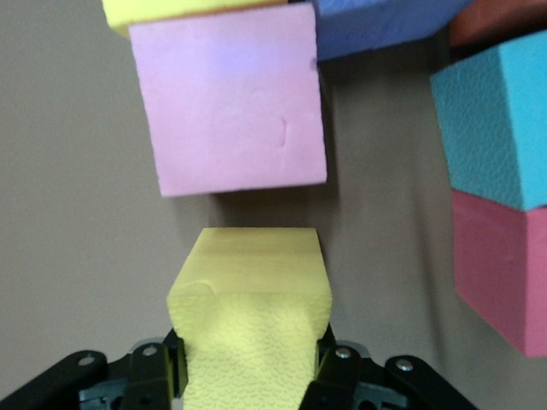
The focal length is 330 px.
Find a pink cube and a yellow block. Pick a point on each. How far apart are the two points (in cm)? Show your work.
Pink cube: pixel (228, 80), depth ≈ 11.3 cm
Yellow block: pixel (249, 299), depth ≈ 11.8 cm
Offset across the image ≈ 7.7 cm
Depth offset = 11.8 - 11.3 = 0.5 cm
Total distance = √(offset across the image² + depth offset²) = √(7.7² + 0.5²) = 7.7 cm
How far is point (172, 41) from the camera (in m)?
0.11
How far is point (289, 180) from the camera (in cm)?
11.9
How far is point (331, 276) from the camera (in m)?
0.19
